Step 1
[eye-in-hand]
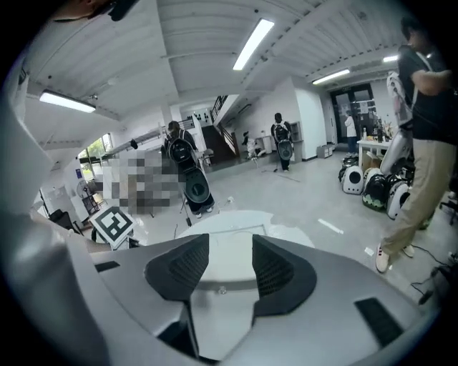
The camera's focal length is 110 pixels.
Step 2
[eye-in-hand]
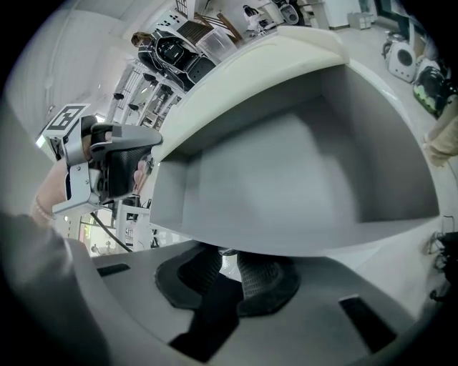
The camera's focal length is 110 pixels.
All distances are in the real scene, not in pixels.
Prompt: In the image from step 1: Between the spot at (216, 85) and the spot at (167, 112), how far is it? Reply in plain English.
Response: A string stretched from the spot at (167, 112) to the spot at (216, 85) would measure 1.62m.

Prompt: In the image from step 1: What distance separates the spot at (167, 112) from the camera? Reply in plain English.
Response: From where the picture was taken, the spot at (167, 112) is about 2.41m away.

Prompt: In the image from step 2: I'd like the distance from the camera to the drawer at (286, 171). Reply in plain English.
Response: In camera coordinates, the drawer at (286, 171) has a depth of 0.09m.

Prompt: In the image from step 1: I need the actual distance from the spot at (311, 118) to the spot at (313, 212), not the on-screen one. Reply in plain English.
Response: A straight line from the spot at (311, 118) to the spot at (313, 212) would be 3.32m long.

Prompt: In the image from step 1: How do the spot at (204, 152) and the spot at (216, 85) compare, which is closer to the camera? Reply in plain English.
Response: Between the spot at (204, 152) and the spot at (216, 85), the lens is nearest to the spot at (216, 85).

